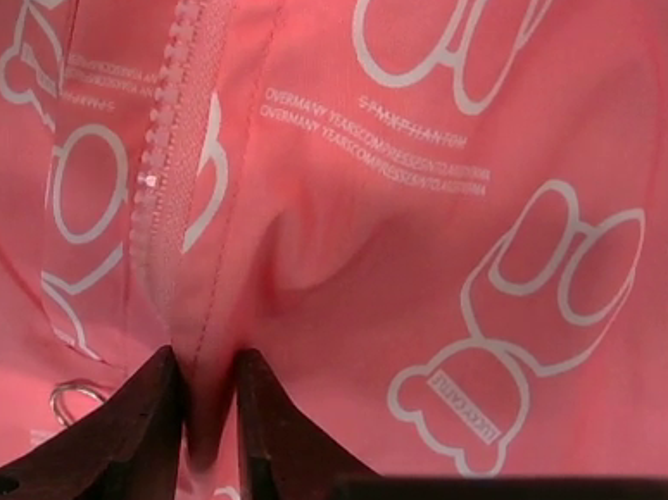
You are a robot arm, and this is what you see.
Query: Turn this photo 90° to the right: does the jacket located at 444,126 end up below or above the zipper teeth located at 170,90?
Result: Below.
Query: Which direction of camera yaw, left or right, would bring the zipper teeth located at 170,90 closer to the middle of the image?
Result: Left.
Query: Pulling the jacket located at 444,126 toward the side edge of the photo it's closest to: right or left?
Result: Right.
